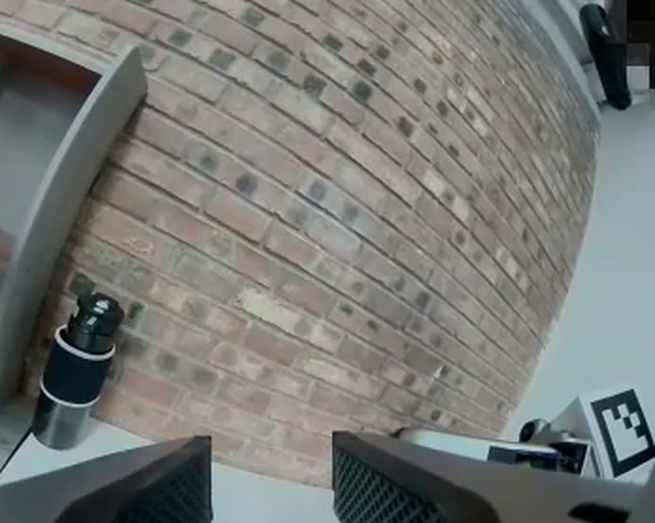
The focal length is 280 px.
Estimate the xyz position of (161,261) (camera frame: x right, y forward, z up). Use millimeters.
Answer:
(-269, 416, 6)

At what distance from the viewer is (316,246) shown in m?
0.529

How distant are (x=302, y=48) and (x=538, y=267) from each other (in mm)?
919

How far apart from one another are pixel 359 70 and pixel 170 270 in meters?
0.536

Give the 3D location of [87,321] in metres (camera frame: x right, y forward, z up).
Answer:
(-0.305, 0.280, -0.071)

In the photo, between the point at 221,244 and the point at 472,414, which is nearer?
the point at 221,244

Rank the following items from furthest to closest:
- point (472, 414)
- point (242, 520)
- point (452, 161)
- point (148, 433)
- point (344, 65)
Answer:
1. point (472, 414)
2. point (452, 161)
3. point (344, 65)
4. point (148, 433)
5. point (242, 520)

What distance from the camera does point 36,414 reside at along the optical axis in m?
0.243

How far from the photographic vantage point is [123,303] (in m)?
0.391

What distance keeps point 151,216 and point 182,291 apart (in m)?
0.136

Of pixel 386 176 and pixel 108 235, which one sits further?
pixel 386 176

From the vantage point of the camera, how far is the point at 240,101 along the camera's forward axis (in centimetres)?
45.6

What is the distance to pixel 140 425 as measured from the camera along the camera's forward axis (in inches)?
15.85

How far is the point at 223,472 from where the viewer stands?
1.476 ft

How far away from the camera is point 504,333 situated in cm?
81.3

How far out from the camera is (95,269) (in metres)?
0.368

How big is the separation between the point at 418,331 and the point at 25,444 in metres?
0.783

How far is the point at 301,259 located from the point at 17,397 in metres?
0.590

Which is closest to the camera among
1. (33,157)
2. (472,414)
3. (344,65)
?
(33,157)

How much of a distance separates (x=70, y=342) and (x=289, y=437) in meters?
0.464

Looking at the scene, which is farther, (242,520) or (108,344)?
(242,520)

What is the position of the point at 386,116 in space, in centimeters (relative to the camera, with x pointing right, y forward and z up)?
(12.7, 57.8, 30.1)

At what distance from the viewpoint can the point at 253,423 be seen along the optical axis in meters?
0.499
